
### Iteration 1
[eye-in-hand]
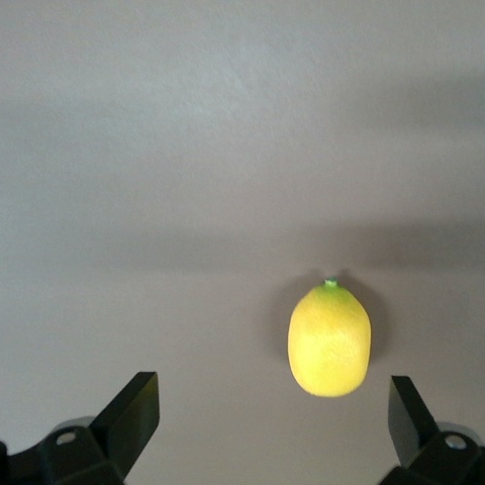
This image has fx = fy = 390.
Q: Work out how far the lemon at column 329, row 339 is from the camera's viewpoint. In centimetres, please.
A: 27.4

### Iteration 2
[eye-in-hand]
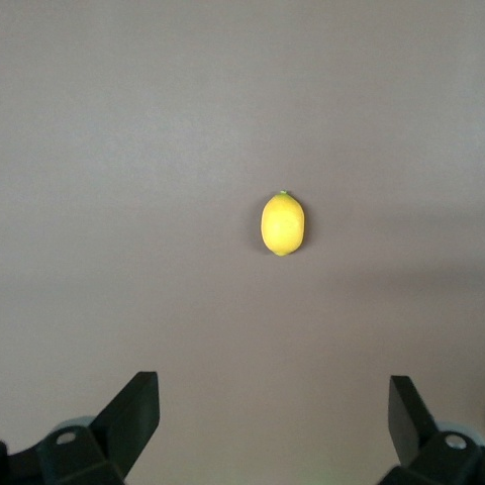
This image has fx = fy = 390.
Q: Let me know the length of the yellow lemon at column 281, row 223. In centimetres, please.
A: 9.3
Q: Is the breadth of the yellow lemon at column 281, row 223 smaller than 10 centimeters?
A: Yes
